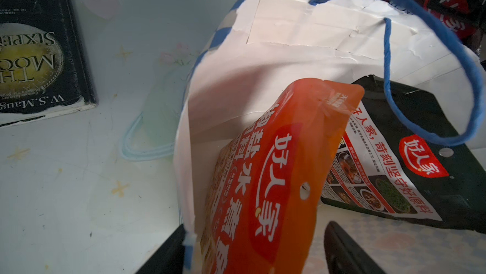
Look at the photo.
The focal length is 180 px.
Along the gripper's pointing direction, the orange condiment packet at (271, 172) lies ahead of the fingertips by 2.0 centimetres.
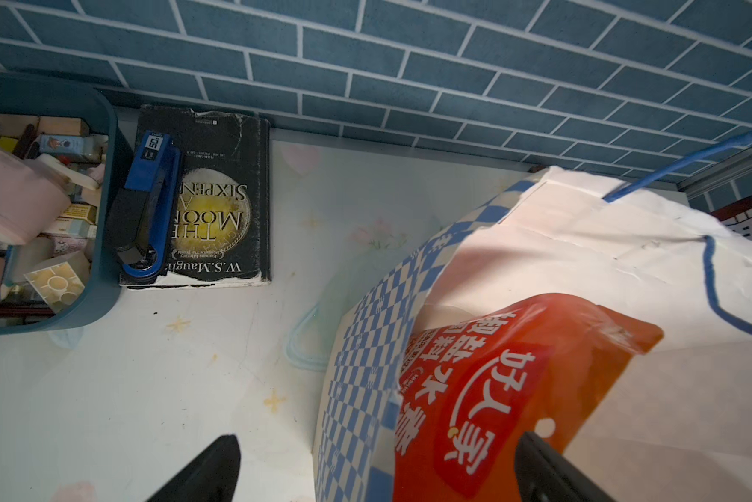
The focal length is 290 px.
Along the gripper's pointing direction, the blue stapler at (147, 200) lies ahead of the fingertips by 22.4 centimetres.
